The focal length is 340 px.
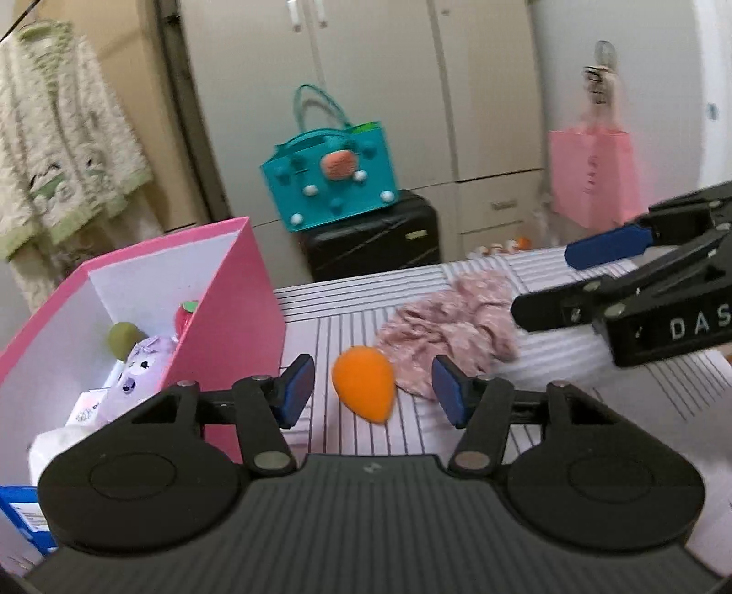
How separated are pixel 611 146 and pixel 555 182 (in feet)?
0.910

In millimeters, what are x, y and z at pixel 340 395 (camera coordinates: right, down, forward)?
(-19, 73, 211)

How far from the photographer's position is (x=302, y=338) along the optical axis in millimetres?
294

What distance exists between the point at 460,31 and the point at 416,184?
0.513 metres

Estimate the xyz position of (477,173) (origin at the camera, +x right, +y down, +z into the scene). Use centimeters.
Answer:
(34.9, -35.2, 102.9)

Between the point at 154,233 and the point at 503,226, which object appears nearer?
the point at 154,233

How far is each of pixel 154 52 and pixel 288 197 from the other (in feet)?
2.413

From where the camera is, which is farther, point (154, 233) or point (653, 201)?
point (154, 233)

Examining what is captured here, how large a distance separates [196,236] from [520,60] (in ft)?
3.570

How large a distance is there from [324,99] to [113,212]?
27.01 inches

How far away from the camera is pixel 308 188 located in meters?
0.776

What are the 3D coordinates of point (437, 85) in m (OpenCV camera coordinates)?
(0.199, -0.574, 0.866)

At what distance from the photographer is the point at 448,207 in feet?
3.529

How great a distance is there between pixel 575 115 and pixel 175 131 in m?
1.254

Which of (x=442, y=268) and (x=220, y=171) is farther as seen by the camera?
(x=220, y=171)

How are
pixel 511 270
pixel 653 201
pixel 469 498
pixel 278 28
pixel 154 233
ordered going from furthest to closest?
pixel 154 233 > pixel 278 28 > pixel 653 201 > pixel 511 270 > pixel 469 498

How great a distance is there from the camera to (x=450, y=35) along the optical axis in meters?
0.788

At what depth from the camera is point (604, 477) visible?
4.6cm

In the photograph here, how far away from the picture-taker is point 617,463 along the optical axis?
0.049 meters

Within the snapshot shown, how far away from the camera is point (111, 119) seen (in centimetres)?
69.8

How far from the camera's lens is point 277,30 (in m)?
0.713

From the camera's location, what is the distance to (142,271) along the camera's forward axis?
0.267 meters

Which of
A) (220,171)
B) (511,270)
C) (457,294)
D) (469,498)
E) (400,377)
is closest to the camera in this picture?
(469,498)
